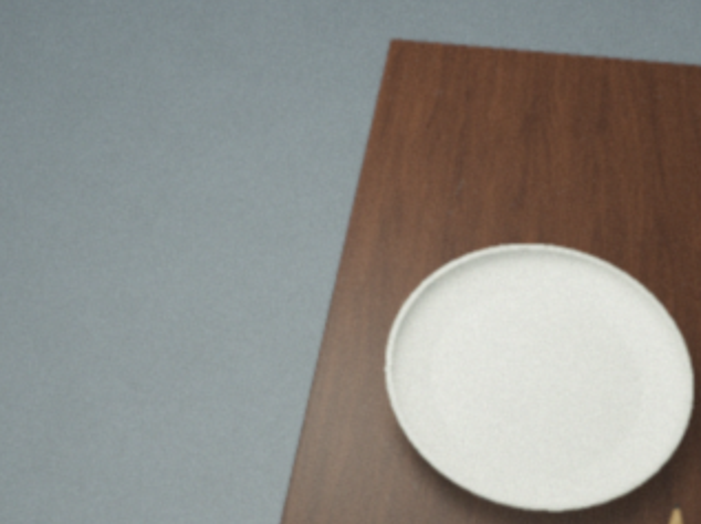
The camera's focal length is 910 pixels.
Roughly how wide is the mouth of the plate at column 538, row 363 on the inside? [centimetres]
26cm

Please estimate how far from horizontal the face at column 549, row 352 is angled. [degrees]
0 degrees

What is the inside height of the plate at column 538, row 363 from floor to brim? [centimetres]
2cm

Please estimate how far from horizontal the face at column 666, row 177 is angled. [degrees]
0 degrees

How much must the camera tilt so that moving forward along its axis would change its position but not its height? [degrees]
52 degrees

